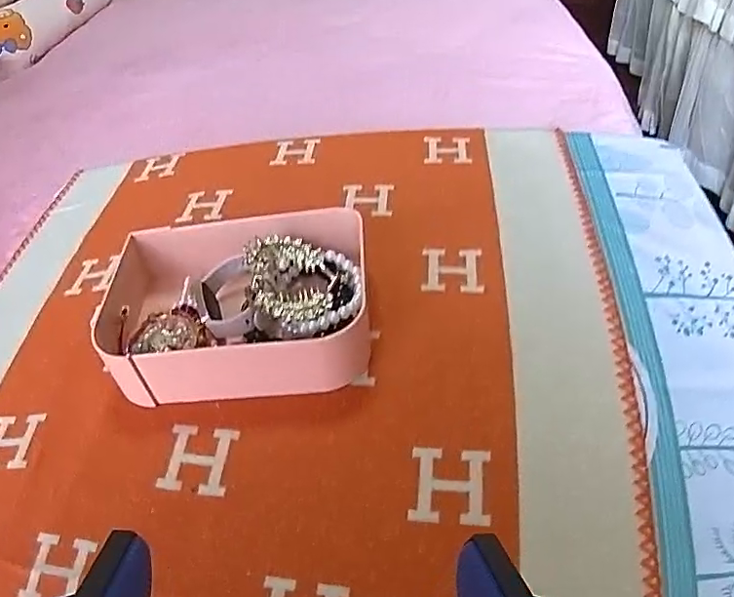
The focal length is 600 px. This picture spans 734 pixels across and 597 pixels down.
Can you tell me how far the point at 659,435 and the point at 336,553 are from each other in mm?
225

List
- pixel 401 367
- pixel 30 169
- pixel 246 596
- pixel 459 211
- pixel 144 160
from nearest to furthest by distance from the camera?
pixel 246 596, pixel 401 367, pixel 459 211, pixel 144 160, pixel 30 169

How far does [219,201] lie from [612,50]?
256.6 cm

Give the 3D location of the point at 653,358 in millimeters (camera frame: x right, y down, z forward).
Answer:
(213, 37, 405)

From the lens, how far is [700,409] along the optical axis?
0.37 m

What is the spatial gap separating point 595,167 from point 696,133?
1.32 meters

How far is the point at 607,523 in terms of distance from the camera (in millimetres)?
316

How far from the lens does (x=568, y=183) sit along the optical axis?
1.860ft

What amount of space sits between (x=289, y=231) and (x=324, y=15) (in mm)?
1102

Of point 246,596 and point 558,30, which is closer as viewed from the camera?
point 246,596

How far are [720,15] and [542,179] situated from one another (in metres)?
1.20

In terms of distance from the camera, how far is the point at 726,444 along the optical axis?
346 millimetres

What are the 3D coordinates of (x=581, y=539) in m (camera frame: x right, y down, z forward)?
(0.128, 0.134, 0.310)

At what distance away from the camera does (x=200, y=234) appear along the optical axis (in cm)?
48.3

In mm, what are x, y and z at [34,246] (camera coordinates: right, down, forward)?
(-364, -70, 591)

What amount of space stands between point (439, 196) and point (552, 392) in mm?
244

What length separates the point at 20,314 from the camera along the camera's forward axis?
49.6 centimetres

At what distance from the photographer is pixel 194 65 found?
1262mm

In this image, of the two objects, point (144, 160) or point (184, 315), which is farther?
point (144, 160)

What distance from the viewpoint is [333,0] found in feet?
4.75

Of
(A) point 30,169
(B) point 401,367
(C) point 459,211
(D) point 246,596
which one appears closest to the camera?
(D) point 246,596

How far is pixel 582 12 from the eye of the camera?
2.94 meters

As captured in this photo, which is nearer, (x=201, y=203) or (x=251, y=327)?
(x=251, y=327)
